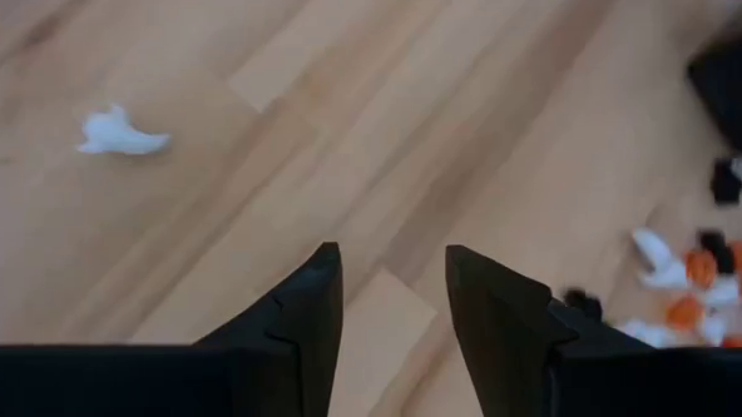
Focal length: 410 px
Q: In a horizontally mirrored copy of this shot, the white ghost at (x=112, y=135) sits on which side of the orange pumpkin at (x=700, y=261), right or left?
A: right
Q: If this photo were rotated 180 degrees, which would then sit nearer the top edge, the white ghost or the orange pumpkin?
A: the orange pumpkin
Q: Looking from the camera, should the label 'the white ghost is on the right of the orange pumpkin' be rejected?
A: yes
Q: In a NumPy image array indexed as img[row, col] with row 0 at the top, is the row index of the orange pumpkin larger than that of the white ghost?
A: yes
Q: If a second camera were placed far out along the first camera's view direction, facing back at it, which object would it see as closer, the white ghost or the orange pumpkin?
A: the orange pumpkin
